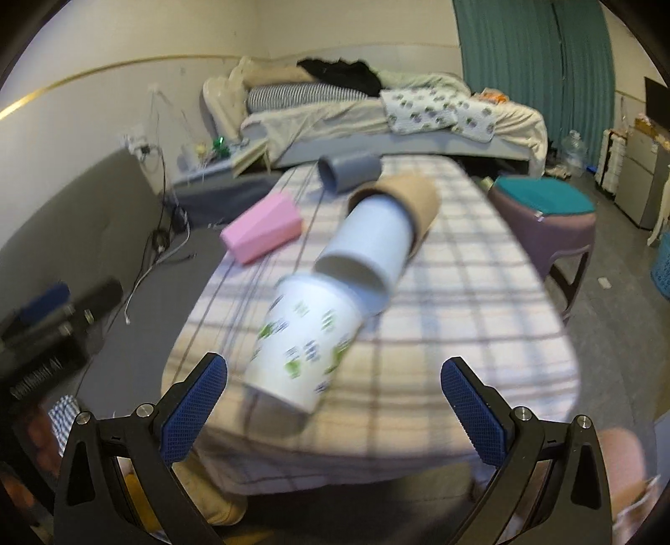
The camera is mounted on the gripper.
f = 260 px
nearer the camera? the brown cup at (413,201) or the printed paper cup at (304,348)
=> The printed paper cup is closer.
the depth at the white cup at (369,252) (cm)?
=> It's roughly 19.1cm from the lens.
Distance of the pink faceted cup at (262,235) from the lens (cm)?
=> Estimated at 29.7cm.
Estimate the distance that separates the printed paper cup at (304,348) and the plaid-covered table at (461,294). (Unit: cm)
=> It comes to 16.2cm.
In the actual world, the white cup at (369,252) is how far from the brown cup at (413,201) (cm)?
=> 8.3cm
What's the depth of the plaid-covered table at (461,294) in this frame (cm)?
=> Roughly 22.8cm.
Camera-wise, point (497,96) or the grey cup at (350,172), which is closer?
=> The closer one is the grey cup at (350,172).
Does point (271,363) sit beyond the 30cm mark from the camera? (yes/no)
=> No
